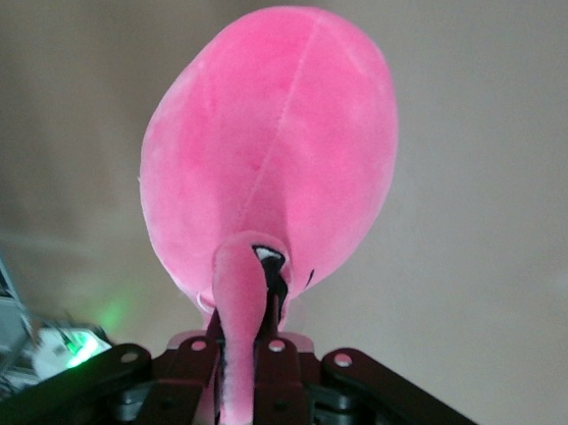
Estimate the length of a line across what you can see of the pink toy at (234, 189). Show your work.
Physical size ~ 11.0 cm
Opposite edges: (145, 135), (347, 259)
Apparent size = sqrt((347 - 145)**2 + (259 - 135)**2) = 237 px
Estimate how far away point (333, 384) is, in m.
0.108
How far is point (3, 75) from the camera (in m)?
0.609
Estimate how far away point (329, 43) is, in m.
0.199
